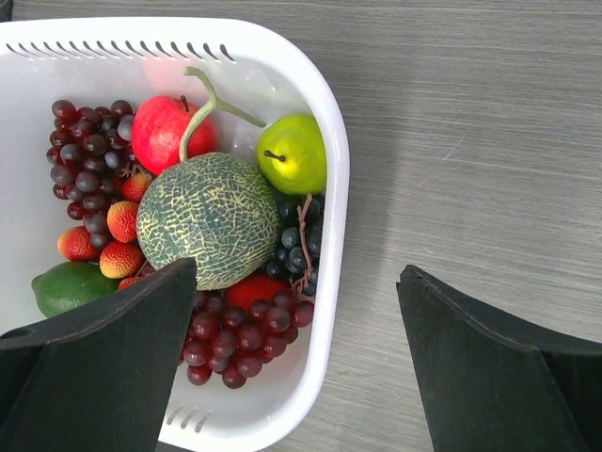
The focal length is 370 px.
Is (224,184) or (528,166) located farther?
(528,166)

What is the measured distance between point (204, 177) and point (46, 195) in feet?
0.717

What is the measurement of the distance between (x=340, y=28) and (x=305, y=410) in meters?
0.326

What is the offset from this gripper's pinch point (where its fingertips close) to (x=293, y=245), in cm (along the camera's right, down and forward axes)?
(-0.4, -0.2, 14.2)

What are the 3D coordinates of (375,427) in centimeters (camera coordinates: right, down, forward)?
(7.6, 20.9, 37.9)

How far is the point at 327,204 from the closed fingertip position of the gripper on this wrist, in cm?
8.1

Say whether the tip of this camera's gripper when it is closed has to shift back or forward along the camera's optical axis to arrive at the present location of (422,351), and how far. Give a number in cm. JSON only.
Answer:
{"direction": "back", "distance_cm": 2.9}

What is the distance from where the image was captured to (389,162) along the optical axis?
34.6cm

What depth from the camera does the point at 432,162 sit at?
0.336 metres

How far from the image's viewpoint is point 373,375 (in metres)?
0.373

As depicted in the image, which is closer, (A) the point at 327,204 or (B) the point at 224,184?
(A) the point at 327,204

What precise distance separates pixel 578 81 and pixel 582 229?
0.122 metres

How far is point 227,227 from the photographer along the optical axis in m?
0.274

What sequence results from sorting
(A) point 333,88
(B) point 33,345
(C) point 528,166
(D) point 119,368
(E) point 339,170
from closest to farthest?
(B) point 33,345
(D) point 119,368
(E) point 339,170
(C) point 528,166
(A) point 333,88

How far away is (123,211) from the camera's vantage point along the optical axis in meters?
0.355

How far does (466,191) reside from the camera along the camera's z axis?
331mm

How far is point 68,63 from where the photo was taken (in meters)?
0.293

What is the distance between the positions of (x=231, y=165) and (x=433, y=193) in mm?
183

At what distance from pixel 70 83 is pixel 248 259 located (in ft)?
0.776

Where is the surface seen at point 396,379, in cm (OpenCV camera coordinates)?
(9.4, 15.3, 36.7)

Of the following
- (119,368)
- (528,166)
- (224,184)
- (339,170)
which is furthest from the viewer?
(528,166)

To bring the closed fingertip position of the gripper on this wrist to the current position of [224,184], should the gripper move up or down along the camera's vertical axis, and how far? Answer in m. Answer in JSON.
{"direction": "up", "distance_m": 0.049}

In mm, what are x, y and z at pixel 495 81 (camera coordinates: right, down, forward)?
(167, -124, 315)

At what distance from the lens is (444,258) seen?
0.342 m

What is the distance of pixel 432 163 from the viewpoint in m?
0.336

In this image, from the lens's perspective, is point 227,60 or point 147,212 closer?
point 227,60

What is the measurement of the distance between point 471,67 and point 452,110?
39mm
